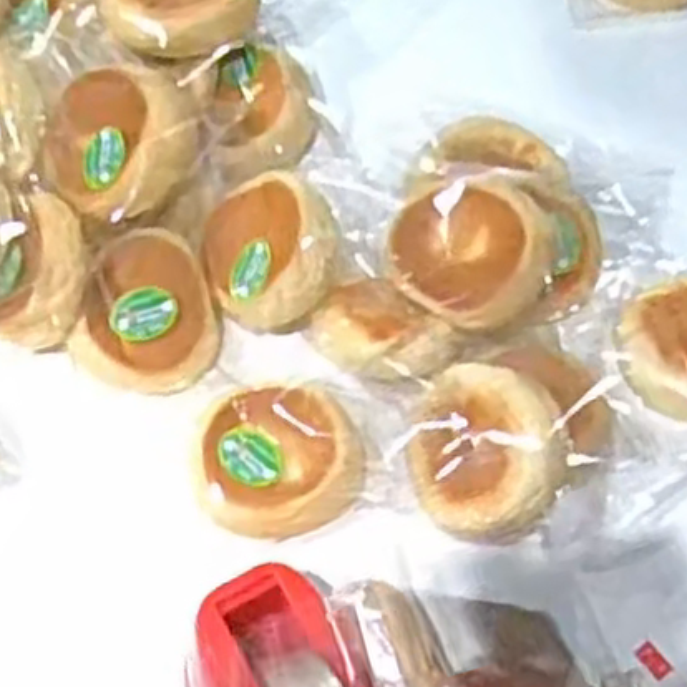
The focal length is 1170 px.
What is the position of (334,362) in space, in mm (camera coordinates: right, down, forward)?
(-6, 12, 711)

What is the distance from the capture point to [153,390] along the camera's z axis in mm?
689

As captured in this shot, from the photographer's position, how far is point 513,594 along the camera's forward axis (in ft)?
2.128

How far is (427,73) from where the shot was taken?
33.01 inches

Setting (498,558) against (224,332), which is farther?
(224,332)

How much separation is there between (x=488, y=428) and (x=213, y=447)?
6.02 inches

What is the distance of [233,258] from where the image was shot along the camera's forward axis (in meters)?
0.710

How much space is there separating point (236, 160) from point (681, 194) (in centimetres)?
29.9

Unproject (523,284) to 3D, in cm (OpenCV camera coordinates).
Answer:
(10.2, -3.3, 66.6)

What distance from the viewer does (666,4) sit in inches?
35.02

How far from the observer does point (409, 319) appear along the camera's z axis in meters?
0.682

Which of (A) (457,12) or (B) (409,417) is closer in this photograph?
(B) (409,417)

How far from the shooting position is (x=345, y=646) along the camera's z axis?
54.8cm

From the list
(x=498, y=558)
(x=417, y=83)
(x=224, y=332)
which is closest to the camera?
(x=498, y=558)

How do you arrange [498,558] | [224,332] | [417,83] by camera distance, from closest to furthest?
[498,558]
[224,332]
[417,83]

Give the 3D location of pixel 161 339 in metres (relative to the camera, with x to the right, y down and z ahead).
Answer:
(-0.107, -0.002, 0.684)

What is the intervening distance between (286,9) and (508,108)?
0.179 meters

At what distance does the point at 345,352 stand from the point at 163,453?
0.407ft

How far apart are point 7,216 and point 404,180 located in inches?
9.96

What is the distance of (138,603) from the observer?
0.630 meters

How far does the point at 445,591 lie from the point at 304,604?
12.5 centimetres

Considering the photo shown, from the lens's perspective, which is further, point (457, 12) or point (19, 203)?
point (457, 12)

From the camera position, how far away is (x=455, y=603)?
645 millimetres
